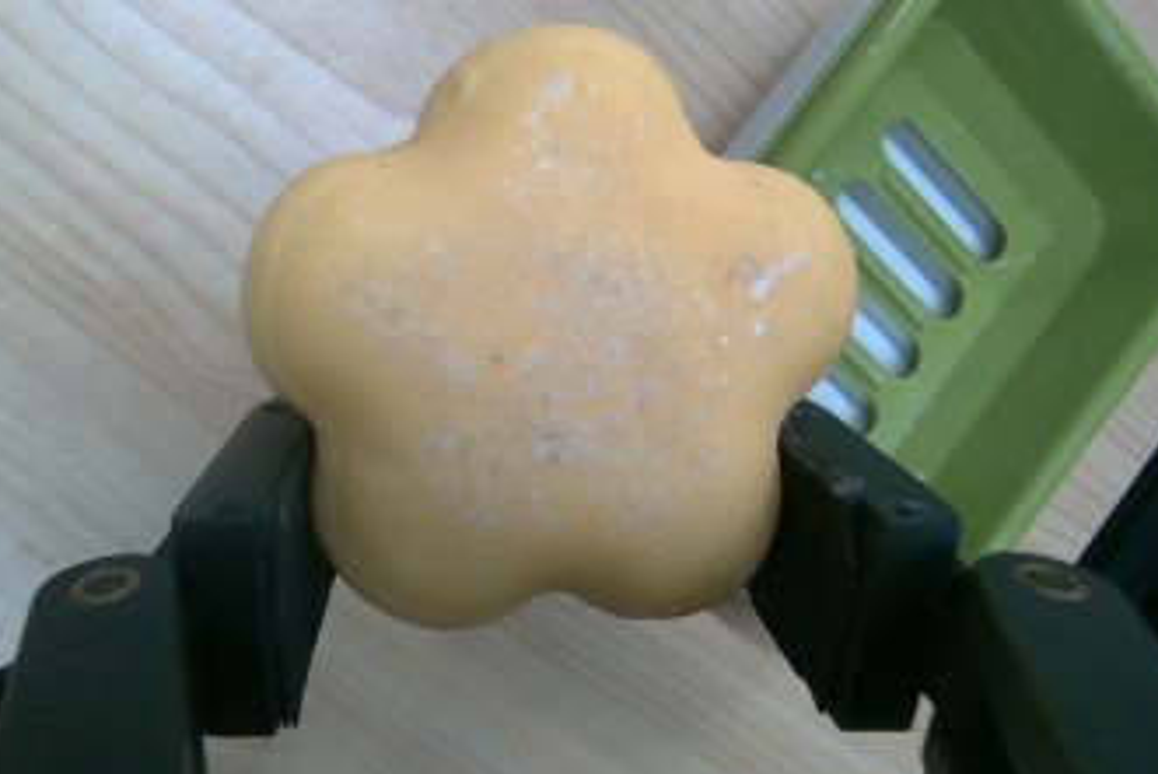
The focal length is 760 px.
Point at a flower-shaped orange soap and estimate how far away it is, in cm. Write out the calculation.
Location: (544, 316)
Opposite edges: (319, 527), (798, 180)
Size in pixels = √((798 - 319)² + (527 - 180)²) = 591 px
Physical size ≈ 6.0 cm
Distance from the camera = focal length × physical size / size in pixels = 760 × 6.0 / 591 = 7.7 cm
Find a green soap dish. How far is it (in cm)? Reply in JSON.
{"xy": [1051, 225], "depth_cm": 18.0}
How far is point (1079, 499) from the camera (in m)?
0.203
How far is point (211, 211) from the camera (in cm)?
14.7
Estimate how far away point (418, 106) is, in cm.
15.4
